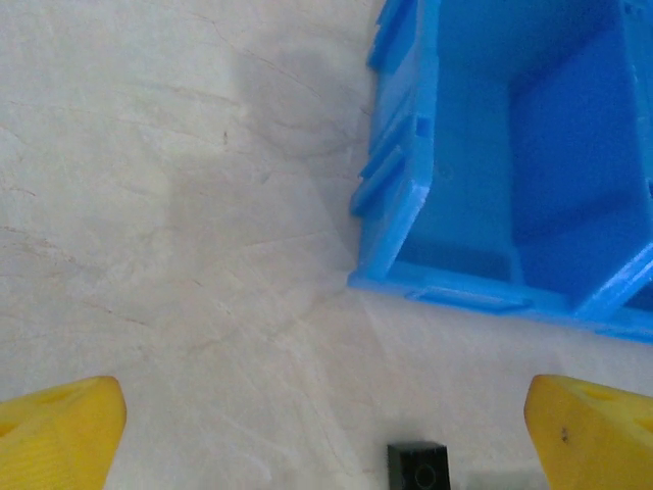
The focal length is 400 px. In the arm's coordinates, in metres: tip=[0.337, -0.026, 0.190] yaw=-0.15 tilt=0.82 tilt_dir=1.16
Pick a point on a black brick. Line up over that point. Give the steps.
Black brick: at (417, 467)
Spot straight below the gripper: (251, 389)
Error right in the picture: about 0.099 m
Error up in the picture: about -0.046 m
Picture right, in the arm's axes = (cos(yaw), sin(yaw)) = (cos(-0.15), sin(-0.15)) = (0.989, -0.149)
Picture up, in the arm's axes = (-sin(yaw), cos(yaw)) = (0.149, 0.989)
Move = error right * picture right + error up * picture up = 0.099 * (0.989, -0.149) + (-0.046) * (0.149, 0.989) = (0.091, -0.060) m
New position = tip + move = (0.337, -0.026) + (0.091, -0.060) = (0.428, -0.086) m
Length of the move = sqrt(0.091^2 + (-0.060)^2) = 0.109 m
Already lined up (within 0.02 m)? 0.109 >= 0.02, so no
